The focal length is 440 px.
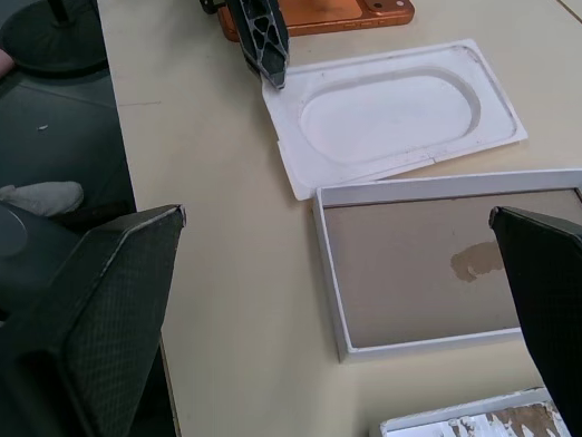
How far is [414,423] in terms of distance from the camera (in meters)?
0.21

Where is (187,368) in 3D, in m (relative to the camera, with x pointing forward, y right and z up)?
(0.223, -0.051, -0.075)

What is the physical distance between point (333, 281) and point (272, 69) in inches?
5.75

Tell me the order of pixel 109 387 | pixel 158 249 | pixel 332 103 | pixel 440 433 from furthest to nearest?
1. pixel 332 103
2. pixel 440 433
3. pixel 158 249
4. pixel 109 387

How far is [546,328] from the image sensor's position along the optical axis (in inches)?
3.06

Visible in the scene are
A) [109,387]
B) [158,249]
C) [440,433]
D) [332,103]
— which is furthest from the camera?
[332,103]

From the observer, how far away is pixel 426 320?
0.24m

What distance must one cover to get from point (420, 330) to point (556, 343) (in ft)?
0.54

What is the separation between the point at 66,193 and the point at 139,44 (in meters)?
0.72

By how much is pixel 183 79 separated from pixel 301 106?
93 millimetres

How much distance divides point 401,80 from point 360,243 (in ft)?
0.53

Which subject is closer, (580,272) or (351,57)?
(580,272)

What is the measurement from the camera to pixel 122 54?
34.1 cm

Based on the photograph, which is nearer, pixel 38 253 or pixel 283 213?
pixel 283 213

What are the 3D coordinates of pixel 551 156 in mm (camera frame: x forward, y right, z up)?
(311, 191, 45)

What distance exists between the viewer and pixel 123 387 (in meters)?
0.07

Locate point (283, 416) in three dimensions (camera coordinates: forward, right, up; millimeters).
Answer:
(214, -3, -95)

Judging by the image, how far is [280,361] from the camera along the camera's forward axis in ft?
0.74

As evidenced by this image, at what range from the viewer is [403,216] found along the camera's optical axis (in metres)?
0.27

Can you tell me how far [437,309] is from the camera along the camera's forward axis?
0.785 feet

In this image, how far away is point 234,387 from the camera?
22.0cm

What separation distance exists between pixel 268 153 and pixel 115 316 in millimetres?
239
